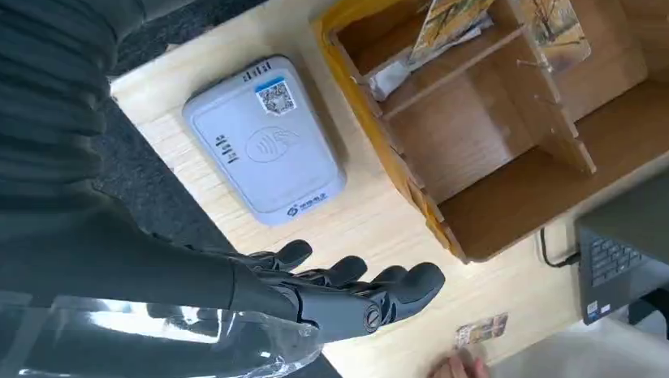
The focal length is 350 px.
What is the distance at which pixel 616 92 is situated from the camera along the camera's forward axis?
0.261 meters

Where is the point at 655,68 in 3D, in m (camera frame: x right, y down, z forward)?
(0.234, -0.088, 0.252)

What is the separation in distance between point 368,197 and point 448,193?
0.100 m

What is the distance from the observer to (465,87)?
25.3 cm

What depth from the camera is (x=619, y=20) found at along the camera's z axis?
0.822ft

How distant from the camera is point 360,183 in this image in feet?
1.132

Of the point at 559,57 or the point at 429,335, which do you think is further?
the point at 429,335

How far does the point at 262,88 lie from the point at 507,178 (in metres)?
0.190

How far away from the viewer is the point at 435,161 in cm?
26.5

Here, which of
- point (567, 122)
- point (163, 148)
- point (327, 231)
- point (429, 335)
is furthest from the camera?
point (429, 335)

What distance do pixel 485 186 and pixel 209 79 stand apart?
221mm

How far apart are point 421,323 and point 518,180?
0.295 metres

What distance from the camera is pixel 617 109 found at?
0.835 feet

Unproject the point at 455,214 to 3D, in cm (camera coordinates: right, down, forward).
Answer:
(9.0, 1.9, 26.0)

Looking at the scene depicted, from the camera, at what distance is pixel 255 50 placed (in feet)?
0.841

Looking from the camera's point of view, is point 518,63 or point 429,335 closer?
point 518,63

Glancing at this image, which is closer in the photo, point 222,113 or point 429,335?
point 222,113

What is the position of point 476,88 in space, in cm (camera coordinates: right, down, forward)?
(10.3, -7.4, 25.4)

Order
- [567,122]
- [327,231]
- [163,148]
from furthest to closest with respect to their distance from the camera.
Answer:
[327,231] > [163,148] > [567,122]

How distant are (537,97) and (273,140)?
0.607 feet

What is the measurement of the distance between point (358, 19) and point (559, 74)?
0.157 metres

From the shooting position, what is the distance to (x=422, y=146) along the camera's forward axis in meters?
0.262

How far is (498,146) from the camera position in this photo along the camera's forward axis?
26.6 cm
